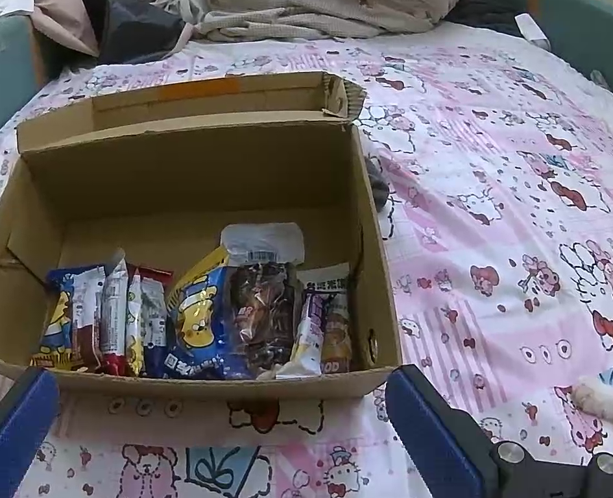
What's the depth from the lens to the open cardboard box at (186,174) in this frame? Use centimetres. 32.0
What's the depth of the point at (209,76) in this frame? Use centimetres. 73.1
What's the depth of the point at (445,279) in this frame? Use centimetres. 34.8
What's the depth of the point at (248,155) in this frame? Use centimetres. 30.8
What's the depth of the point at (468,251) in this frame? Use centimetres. 36.6
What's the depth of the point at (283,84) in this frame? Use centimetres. 43.8
